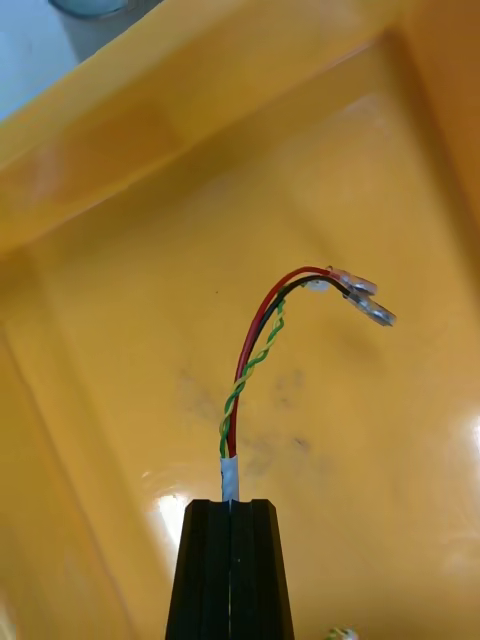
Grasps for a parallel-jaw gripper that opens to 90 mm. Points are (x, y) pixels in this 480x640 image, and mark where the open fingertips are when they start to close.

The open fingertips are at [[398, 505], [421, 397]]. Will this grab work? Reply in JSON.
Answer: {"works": false, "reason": "misses"}

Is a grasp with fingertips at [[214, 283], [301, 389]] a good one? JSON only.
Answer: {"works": true}

